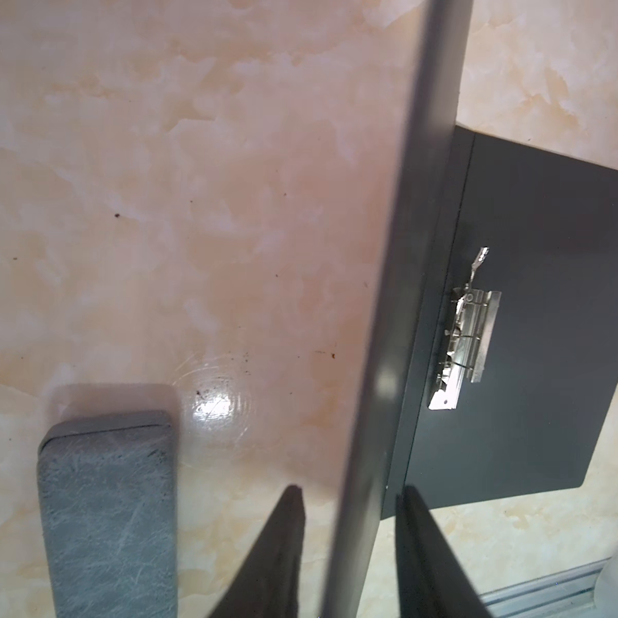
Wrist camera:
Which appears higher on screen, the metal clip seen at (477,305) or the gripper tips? The metal clip seen at (477,305) is higher in the camera image.
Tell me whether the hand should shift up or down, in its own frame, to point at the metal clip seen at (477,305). For pointing at the metal clip seen at (477,305), the required vertical shift in the tool frame is down.
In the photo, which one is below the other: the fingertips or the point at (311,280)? In the photo, the fingertips are below the point at (311,280).
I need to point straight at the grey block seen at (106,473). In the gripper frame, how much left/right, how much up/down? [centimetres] Move the gripper 14 cm to the left and 8 cm down.
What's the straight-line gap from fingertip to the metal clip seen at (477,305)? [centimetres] That's about 21 cm.
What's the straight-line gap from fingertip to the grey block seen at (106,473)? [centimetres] That's about 17 cm.
